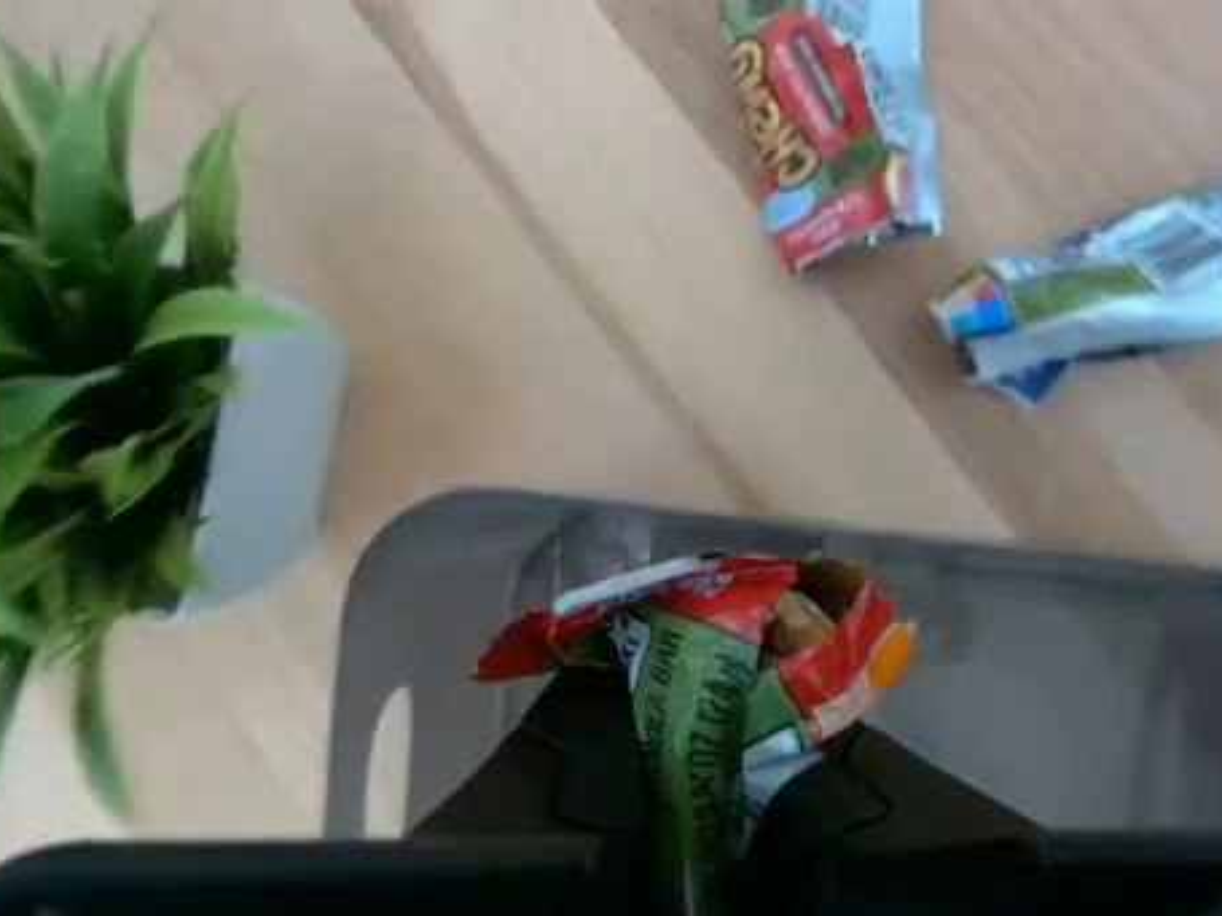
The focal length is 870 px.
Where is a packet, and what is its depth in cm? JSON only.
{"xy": [823, 52], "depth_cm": 18.4}
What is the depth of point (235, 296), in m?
0.110
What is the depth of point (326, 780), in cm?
22.9
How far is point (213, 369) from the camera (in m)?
0.128
